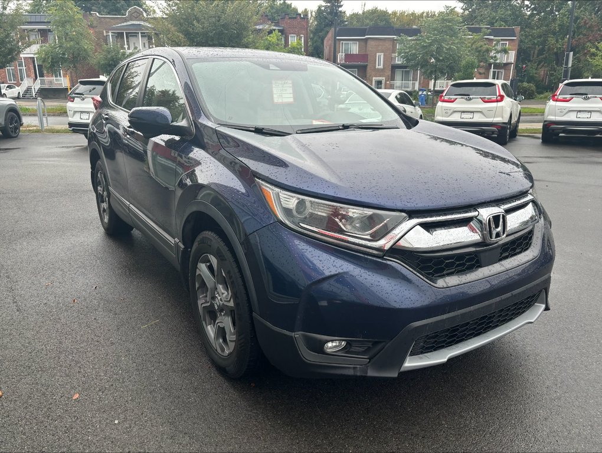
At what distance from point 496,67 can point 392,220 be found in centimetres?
6536

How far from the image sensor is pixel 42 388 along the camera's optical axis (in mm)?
2734

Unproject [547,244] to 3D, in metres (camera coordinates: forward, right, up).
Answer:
(2.74, 1.34, -0.10)

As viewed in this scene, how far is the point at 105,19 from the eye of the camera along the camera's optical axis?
188 feet

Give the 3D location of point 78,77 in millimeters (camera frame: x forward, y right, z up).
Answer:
(42938, -18931, 12662)

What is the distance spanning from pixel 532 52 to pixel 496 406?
7269 cm

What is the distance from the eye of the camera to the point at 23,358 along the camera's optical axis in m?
3.04

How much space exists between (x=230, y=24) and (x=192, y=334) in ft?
69.3

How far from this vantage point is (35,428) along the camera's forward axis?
2412 millimetres

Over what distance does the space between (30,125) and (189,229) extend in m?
18.1

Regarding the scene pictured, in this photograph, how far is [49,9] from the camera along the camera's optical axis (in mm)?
35250

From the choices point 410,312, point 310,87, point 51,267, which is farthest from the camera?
point 51,267

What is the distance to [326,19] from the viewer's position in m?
78.6

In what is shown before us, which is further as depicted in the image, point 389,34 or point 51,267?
point 389,34

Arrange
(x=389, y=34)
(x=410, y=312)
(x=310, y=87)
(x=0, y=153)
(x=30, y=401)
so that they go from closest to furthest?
(x=410, y=312) → (x=30, y=401) → (x=310, y=87) → (x=0, y=153) → (x=389, y=34)

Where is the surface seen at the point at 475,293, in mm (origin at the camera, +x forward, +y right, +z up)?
(2289, 790, -303)

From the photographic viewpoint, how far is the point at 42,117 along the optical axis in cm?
1664

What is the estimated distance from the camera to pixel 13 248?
16.6ft

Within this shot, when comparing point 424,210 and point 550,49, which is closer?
point 424,210

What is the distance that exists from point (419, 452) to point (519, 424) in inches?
21.9

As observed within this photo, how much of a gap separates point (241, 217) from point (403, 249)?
2.58ft

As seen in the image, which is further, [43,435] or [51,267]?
[51,267]

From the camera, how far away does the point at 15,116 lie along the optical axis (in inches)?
578
